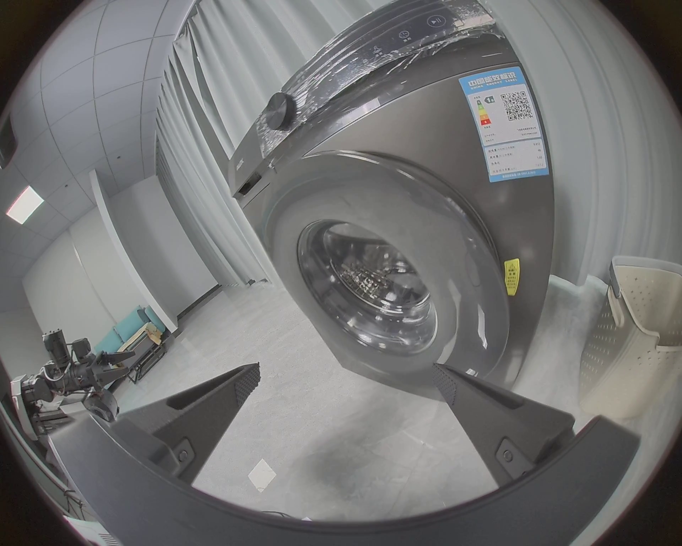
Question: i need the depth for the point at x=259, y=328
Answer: 1.440 m.

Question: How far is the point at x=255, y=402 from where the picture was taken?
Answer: 0.750 m.

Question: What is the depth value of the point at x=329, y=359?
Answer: 0.857 m.

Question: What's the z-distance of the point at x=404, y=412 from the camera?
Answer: 0.498 m.

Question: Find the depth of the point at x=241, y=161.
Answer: 0.358 m.

